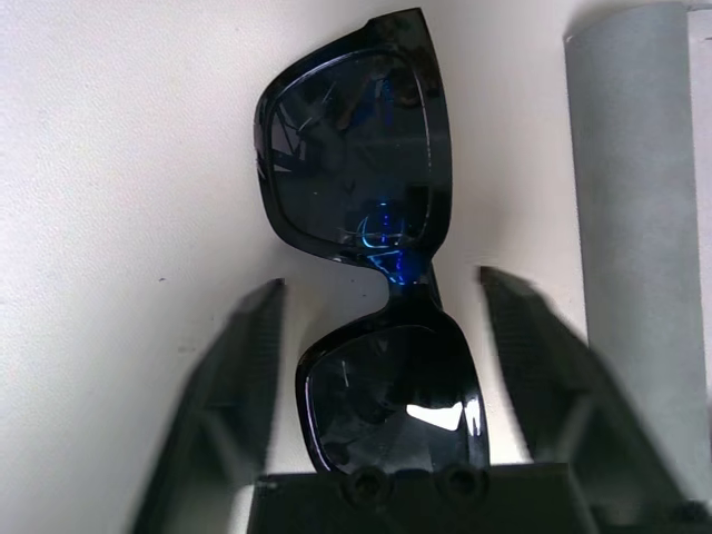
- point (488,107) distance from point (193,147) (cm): 9
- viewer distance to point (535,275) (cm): 14
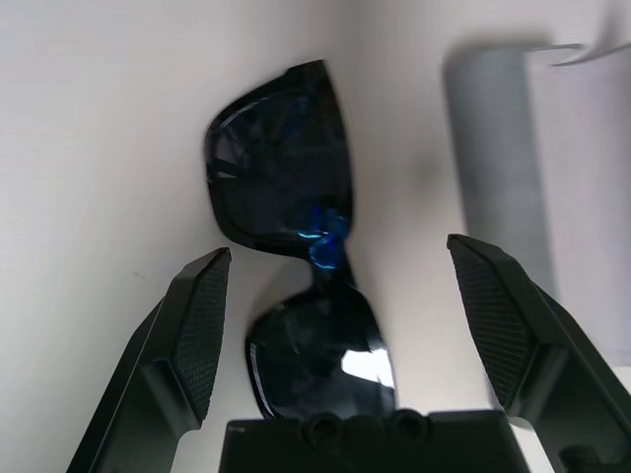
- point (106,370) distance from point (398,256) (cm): 12
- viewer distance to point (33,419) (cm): 13
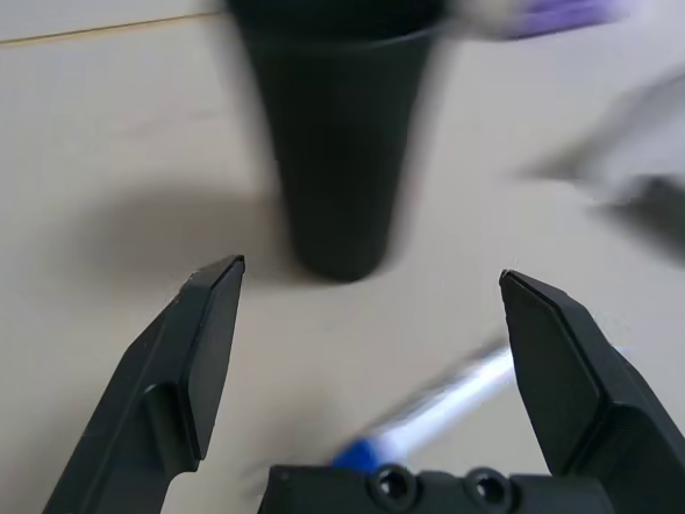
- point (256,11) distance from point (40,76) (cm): 40
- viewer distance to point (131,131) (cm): 38
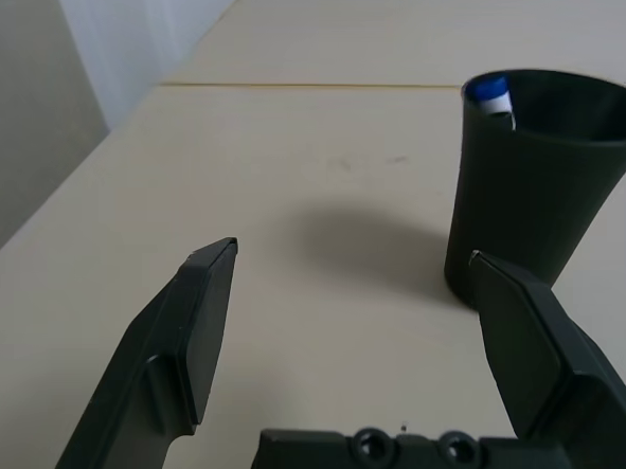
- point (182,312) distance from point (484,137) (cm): 16
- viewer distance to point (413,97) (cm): 46
